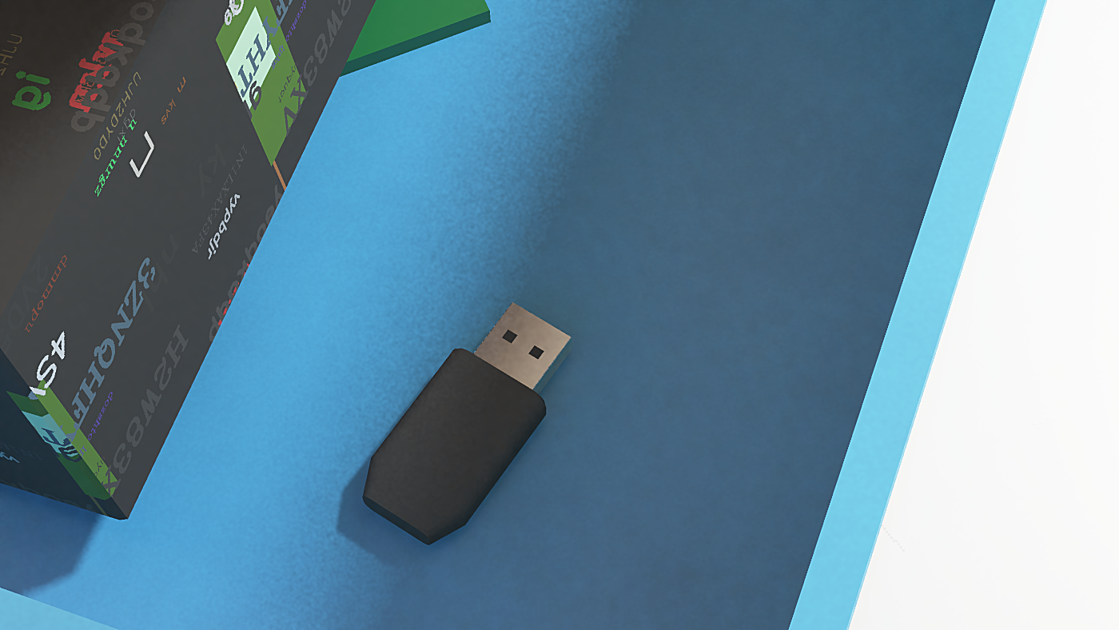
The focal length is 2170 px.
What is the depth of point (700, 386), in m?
0.359
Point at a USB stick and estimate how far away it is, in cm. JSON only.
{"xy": [465, 428], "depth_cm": 34.8}
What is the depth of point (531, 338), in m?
0.357
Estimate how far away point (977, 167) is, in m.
0.241
